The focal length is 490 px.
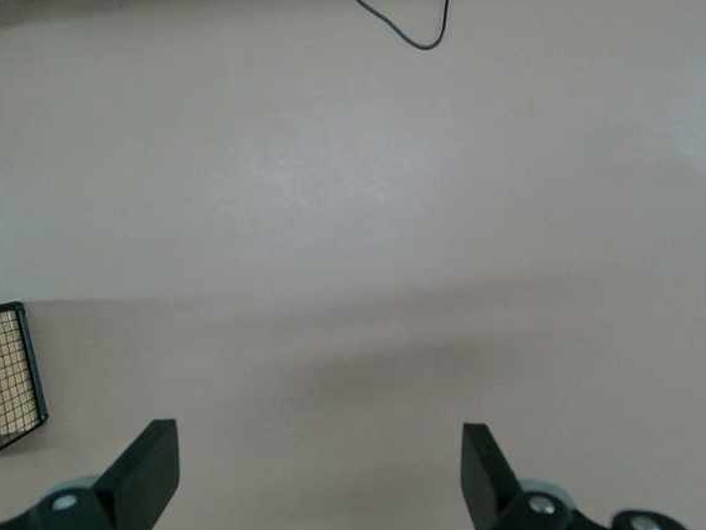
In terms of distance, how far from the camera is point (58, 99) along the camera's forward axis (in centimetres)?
58.9

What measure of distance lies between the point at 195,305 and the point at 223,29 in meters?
0.341

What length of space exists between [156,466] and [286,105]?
1.705ft

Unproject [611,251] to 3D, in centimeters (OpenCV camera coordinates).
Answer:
(32.5, -1.7, 60.1)

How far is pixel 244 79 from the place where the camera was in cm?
58.7

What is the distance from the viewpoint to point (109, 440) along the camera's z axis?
2.032 feet

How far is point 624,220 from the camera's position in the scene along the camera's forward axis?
0.599m

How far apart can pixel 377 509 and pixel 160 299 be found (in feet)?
1.267

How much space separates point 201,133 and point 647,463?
705 millimetres

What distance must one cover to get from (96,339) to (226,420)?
0.193 m

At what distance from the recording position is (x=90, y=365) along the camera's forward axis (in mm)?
612

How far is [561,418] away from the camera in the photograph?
61.6cm

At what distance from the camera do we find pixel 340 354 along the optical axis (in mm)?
610

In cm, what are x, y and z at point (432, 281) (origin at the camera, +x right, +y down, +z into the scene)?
(10.0, 2.1, 60.4)

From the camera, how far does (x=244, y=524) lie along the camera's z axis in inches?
24.66

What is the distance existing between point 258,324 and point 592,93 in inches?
19.87

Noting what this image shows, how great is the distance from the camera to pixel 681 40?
0.583 m

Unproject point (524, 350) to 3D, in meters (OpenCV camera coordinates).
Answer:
(0.217, 0.108, 0.610)
